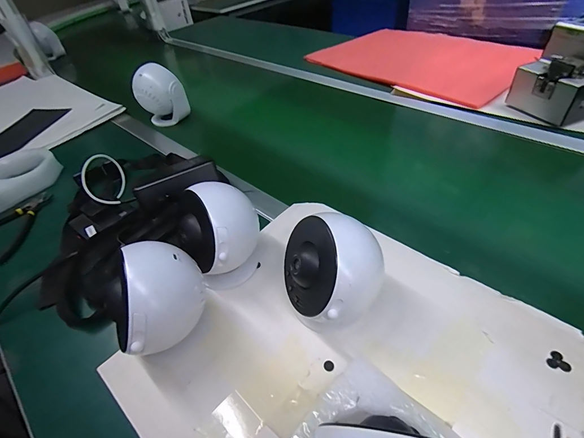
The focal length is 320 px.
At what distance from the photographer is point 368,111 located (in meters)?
1.061

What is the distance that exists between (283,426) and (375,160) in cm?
103.3

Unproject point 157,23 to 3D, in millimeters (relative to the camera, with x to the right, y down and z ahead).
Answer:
(-537, -780, 1266)

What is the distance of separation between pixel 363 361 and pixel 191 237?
0.219m

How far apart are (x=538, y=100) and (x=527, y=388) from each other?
0.559m

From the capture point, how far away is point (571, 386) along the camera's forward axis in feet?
0.957

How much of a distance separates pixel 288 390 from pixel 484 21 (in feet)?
3.693

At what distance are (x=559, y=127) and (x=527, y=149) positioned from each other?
0.491m

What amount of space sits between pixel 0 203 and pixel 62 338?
1.159 feet

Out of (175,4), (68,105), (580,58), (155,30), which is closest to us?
(580,58)

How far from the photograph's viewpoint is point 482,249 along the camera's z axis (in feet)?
3.702

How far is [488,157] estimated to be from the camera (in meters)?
1.092

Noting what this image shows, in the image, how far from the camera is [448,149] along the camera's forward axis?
3.763 ft

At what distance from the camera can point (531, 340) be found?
0.321 metres

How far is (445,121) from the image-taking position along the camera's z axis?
110.4 cm

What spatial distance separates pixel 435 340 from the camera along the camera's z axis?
331mm

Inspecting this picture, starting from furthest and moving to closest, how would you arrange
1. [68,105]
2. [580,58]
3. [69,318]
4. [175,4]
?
[175,4]
[68,105]
[580,58]
[69,318]

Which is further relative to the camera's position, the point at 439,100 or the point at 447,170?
the point at 447,170

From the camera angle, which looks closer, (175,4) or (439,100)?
(439,100)

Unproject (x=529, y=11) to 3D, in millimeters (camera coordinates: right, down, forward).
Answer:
(637, -557, 852)

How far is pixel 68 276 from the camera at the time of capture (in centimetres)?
42.9

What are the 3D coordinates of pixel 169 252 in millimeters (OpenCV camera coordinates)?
(-119, 32, 309)

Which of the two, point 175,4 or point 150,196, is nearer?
point 150,196
